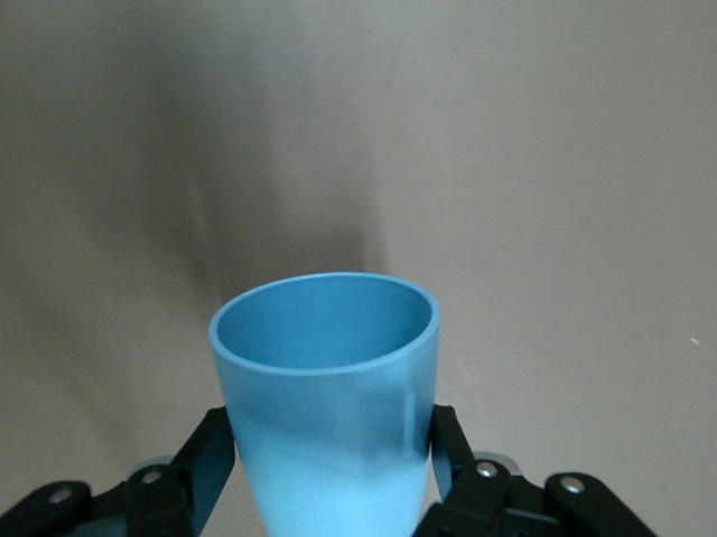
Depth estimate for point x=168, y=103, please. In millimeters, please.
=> 210 millimeters.
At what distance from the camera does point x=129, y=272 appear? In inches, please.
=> 8.4 inches.
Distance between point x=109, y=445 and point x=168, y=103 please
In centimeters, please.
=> 17.5 centimeters.
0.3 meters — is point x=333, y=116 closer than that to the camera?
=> Yes.
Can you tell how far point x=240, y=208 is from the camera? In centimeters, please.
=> 21.6 centimeters.
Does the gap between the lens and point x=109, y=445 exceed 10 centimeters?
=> Yes.
